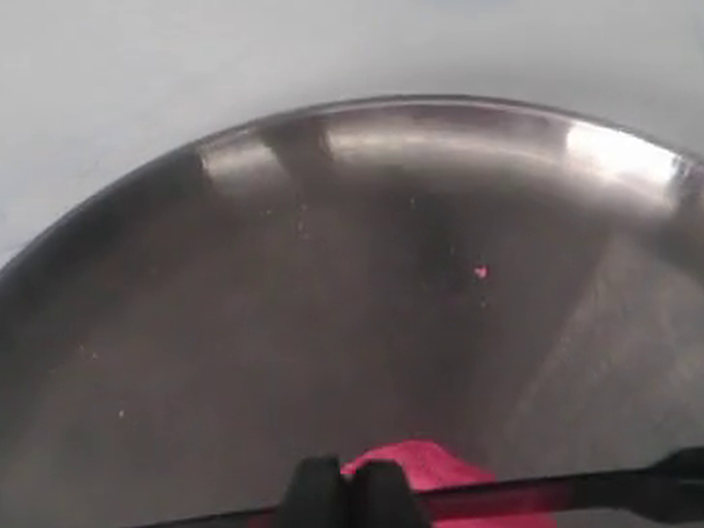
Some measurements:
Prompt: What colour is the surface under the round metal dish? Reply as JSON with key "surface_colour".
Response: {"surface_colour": "white"}

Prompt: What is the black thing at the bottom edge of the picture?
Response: Part of the gripper

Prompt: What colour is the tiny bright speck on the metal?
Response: Pink

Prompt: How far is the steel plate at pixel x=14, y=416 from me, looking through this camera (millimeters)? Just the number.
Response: 239

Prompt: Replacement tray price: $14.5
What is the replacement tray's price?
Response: The replacement tray costs $14.5.

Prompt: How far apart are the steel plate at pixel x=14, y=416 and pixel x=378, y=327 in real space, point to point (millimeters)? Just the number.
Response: 95

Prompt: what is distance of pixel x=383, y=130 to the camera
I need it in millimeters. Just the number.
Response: 284

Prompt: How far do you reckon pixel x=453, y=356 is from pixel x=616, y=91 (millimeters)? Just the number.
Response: 115

